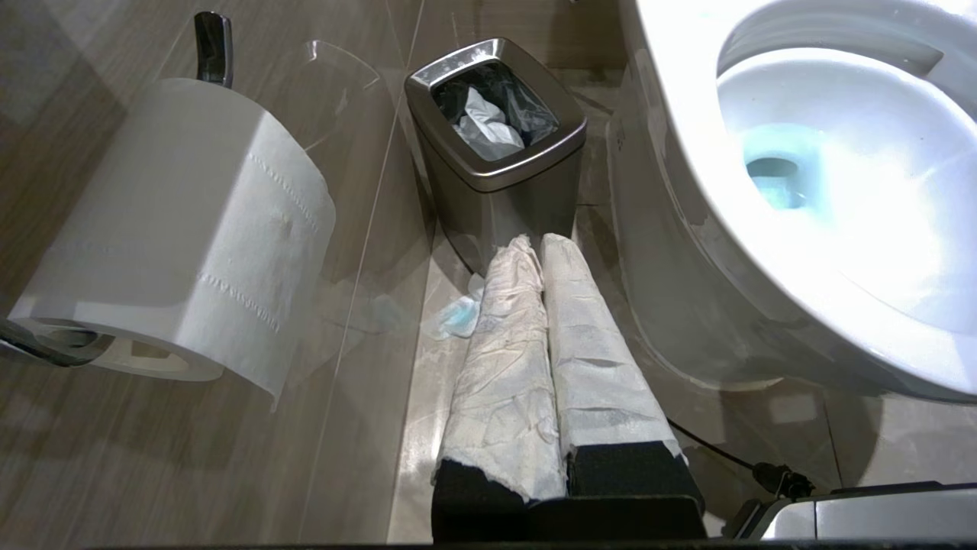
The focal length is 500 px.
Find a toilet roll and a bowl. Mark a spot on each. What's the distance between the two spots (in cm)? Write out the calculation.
Toilet roll: at (191, 221), depth ≈ 17.2 cm
Bowl: at (686, 153), depth ≈ 42.2 cm
Gap across the image ≈ 28.4 cm
Depth gap = 42.2 - 17.2 = 25.0 cm
Distance = √(gap across the image² + depth gap²) = √(28.4² + 25.0²) = 37.8 cm
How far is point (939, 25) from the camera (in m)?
0.497
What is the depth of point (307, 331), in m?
0.434
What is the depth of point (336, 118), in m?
0.478
